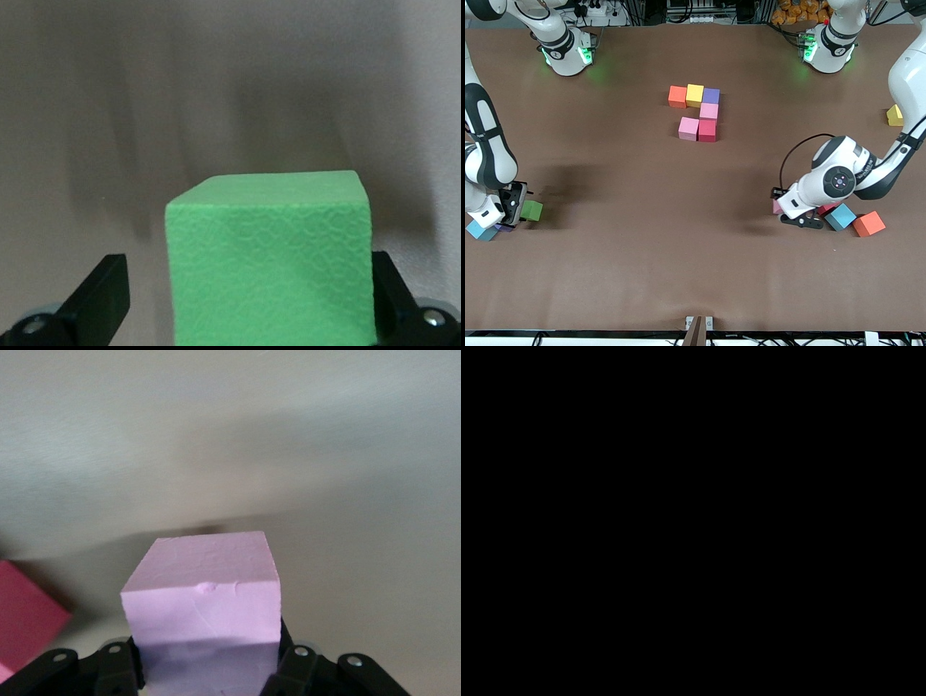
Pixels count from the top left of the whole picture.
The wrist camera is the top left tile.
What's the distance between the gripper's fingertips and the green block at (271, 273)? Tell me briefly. The Euclidean distance from the gripper fingertips to the green block at (271, 273) is 5.9cm.
